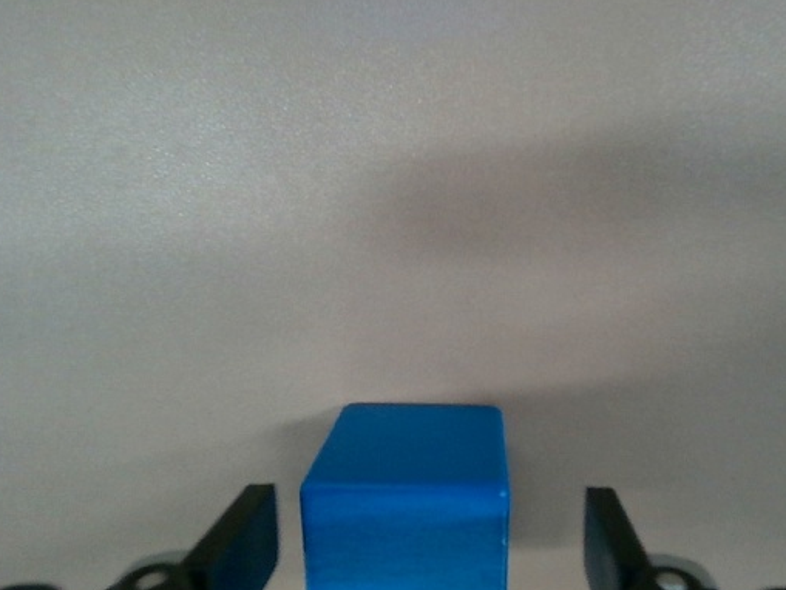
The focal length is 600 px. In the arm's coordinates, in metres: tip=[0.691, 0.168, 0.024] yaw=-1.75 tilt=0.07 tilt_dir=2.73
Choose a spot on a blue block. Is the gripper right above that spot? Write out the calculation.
Blue block: at (408, 544)
Going straight down, the gripper lands at: (437, 508)
Offset right in the picture ≈ -0.005 m
Offset up in the picture ≈ 0.004 m
Picture right, in the arm's axes = (cos(yaw), sin(yaw)) = (cos(-1.75), sin(-1.75)) = (-0.178, -0.984)
Picture up, in the arm's axes = (-sin(yaw), cos(yaw)) = (0.984, -0.178)
Move = offset right * picture right + offset up * picture up = -0.005 * (-0.178, -0.984) + 0.004 * (0.984, -0.178) = (0.005, 0.004) m
Goal = tip + move = (0.691, 0.168) + (0.005, 0.004) = (0.696, 0.172) m
Distance to move = sqrt(0.005^2 + 0.004^2) = 0.006 m
Lined up (within 0.02 m)? 0.006 < 0.02, so yes
